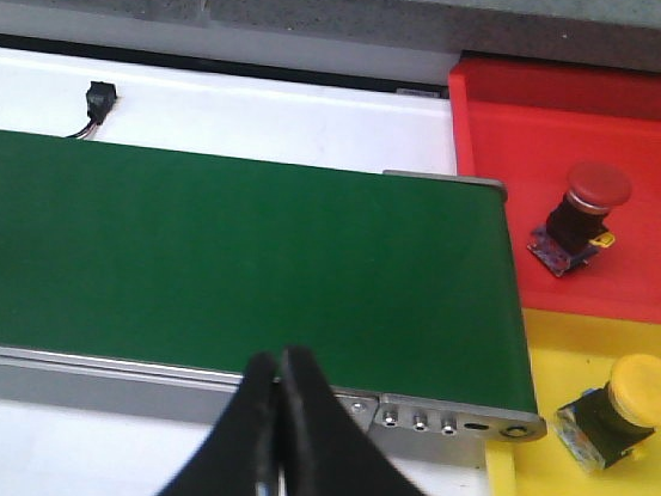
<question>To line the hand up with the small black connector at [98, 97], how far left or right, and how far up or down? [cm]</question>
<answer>15.4 cm left, 0.6 cm up</answer>
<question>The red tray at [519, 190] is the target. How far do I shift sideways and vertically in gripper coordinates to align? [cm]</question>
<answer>18.7 cm right, 5.9 cm down</answer>
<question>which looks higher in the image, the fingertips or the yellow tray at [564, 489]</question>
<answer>the fingertips</answer>
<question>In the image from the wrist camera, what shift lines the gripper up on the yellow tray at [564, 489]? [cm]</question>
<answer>15.5 cm right, 17.4 cm down</answer>
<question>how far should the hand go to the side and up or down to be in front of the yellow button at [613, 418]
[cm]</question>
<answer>16.7 cm right, 12.1 cm down</answer>
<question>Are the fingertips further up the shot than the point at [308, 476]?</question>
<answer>yes</answer>
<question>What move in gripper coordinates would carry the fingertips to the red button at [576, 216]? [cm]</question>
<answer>18.8 cm right, 5.0 cm down, 26.2 cm forward</answer>
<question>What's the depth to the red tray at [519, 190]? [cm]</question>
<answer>46.7 cm</answer>
